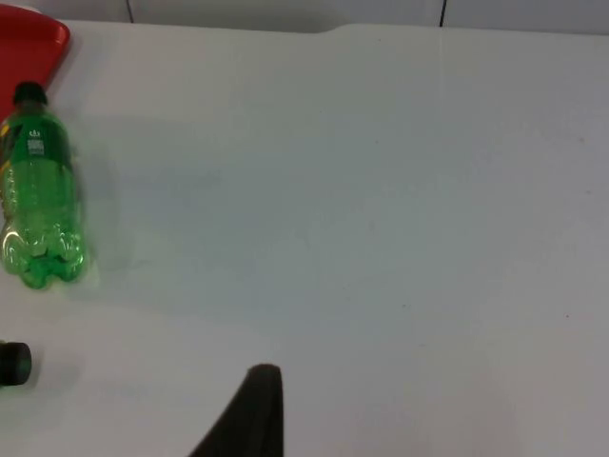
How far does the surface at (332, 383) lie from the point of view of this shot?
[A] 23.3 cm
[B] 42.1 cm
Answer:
[B] 42.1 cm
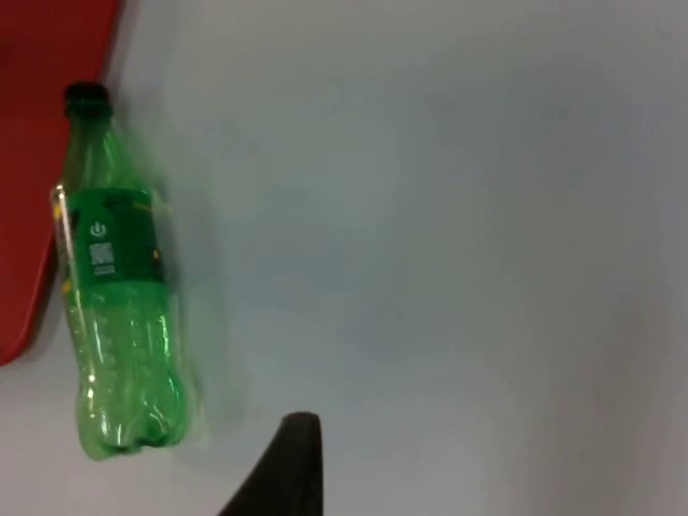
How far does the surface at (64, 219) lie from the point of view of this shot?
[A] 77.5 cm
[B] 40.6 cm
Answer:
[B] 40.6 cm
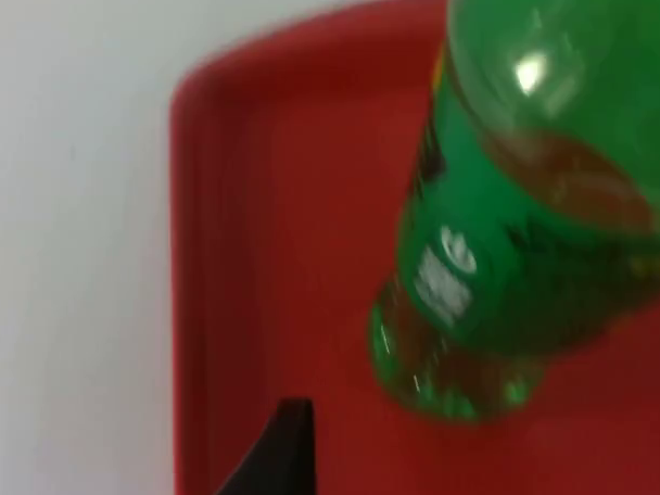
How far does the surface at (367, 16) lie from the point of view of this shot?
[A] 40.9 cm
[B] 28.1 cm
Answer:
[B] 28.1 cm
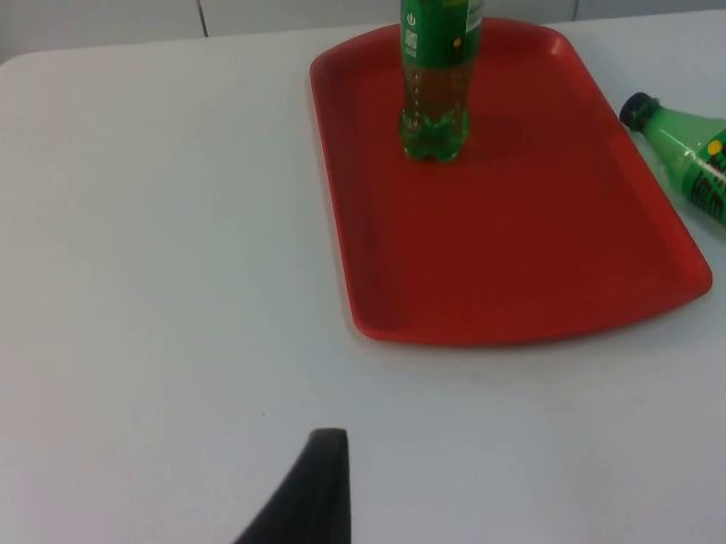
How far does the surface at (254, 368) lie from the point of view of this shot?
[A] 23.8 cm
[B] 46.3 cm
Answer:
[B] 46.3 cm
